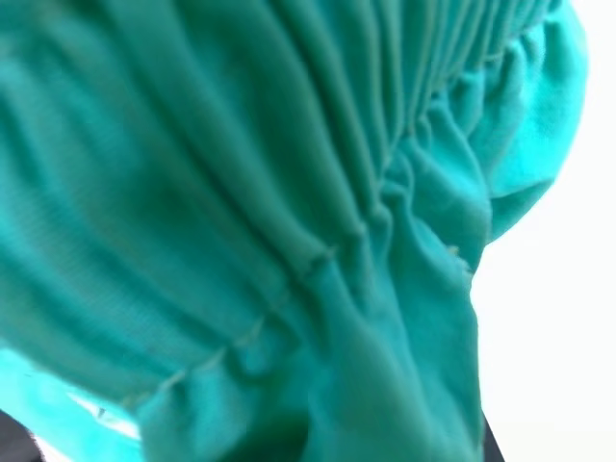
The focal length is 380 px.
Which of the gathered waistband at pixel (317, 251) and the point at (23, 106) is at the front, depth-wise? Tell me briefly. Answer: Closer: the point at (23, 106)
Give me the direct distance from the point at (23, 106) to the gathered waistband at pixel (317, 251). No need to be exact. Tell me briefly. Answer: My estimate is 6 cm.
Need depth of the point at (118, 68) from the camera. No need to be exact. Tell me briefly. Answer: That's 6 cm.
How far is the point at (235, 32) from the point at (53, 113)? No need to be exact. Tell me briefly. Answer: Straight line: 3 cm.
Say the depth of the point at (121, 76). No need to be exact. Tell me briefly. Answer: Approximately 6 cm.
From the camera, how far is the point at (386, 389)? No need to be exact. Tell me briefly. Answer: It's about 8 cm away.
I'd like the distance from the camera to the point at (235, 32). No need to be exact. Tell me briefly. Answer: 7 cm or so.
